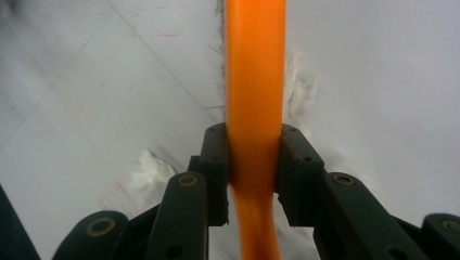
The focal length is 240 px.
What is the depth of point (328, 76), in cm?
14.4
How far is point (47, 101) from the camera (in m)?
0.21
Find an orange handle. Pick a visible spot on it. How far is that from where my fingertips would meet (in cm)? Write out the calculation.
Where the fingertips would meet: at (248, 147), depth ≈ 11.2 cm
Orange handle: at (254, 16), depth ≈ 8.3 cm
Ahead = object depth - fingertip depth = 8.3 - 11.2 = -2.9 cm
Right of the fingertips ≈ 0.0 cm
Down from the fingertips ≈ -4.8 cm
Total distance = √(ahead² + right² + down²) = √((-2.9)² + 0.0² + (-4.8)²) = 5.6 cm
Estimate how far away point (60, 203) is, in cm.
20.1
